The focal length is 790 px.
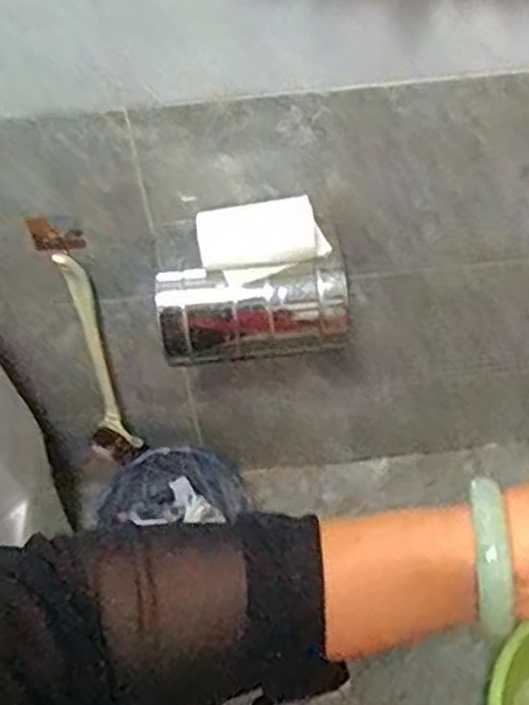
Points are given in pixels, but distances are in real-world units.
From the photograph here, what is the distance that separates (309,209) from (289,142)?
0.255 ft

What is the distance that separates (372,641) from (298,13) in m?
0.510

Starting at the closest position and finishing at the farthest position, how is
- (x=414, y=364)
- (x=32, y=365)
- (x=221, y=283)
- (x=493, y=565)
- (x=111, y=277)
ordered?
1. (x=493, y=565)
2. (x=221, y=283)
3. (x=111, y=277)
4. (x=32, y=365)
5. (x=414, y=364)

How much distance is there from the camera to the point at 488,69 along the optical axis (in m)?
0.709

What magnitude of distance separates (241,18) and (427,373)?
0.708 m

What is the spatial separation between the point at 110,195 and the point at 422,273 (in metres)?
0.400

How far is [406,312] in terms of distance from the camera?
1.056 m

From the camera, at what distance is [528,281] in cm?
102.3

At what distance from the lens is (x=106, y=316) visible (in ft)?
3.182

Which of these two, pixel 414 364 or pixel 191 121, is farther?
pixel 414 364

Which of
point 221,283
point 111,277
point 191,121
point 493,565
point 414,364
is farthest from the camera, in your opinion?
point 414,364

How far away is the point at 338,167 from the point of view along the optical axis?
78.7 centimetres

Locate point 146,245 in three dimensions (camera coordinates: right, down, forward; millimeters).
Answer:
(-134, -122, 887)

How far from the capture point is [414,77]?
713mm

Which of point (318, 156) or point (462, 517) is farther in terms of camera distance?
point (318, 156)

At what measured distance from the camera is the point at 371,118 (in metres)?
0.744

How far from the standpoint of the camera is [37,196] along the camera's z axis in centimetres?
82.0

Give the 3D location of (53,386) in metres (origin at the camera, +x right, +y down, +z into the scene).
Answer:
(-0.282, 0.044, 1.056)

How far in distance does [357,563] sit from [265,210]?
530 millimetres

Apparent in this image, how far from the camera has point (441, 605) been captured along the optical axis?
347 mm

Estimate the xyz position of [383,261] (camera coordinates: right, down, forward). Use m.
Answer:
(0.143, -0.110, 0.946)

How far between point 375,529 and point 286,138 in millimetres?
508

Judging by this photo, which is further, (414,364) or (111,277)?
(414,364)
